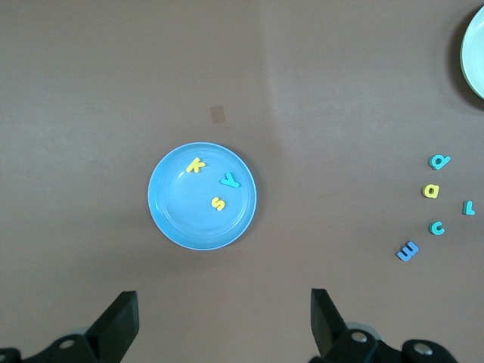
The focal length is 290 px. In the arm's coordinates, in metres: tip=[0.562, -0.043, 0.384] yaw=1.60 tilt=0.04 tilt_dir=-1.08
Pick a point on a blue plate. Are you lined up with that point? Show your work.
Blue plate: pixel (202, 194)
Going straight down, the gripper lands at: (246, 196)
Offset right in the picture ≈ -0.083 m
Offset up in the picture ≈ 0.003 m
Picture right, in the arm's axes = (cos(yaw), sin(yaw)) = (cos(1.60), sin(1.60)) = (-0.029, 1.000)
Picture up, in the arm's axes = (-sin(yaw), cos(yaw)) = (-1.000, -0.029)
Move = offset right × picture right + offset up × picture up = -0.083 × (-0.029, 1.000) + 0.003 × (-1.000, -0.029) = (-0.001, -0.083) m
Goal = tip + move = (0.562, -0.043) + (-0.001, -0.083) = (0.561, -0.126) m
Length of the move = √((-0.001)² + (-0.083)²) = 0.083 m
Lined up (within 0.02 m)? 0.083 ≥ 0.02, so no
